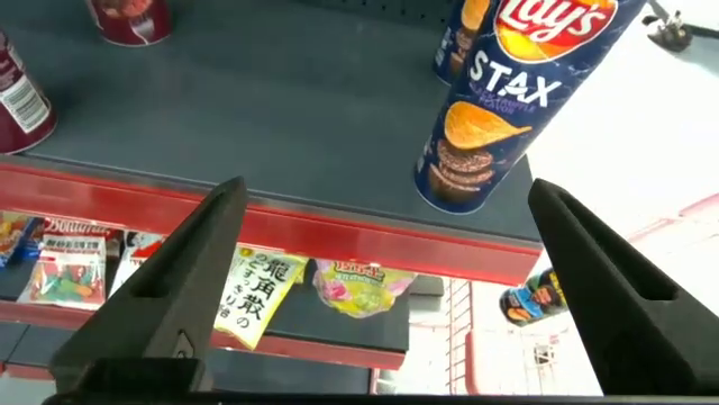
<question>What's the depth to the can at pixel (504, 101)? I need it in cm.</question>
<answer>The camera is 20.5 centimeters from the can at pixel (504, 101).</answer>
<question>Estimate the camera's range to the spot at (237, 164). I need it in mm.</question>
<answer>Approximately 291 millimeters.</answer>
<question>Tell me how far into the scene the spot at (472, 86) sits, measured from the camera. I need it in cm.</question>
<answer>Approximately 21.4 centimeters.</answer>
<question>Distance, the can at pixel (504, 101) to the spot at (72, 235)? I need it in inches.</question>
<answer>That's roughly 27.7 inches.</answer>
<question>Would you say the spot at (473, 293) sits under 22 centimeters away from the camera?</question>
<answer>no</answer>
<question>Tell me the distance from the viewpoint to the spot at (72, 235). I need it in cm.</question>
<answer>The spot at (72, 235) sits about 61.9 centimeters away.</answer>
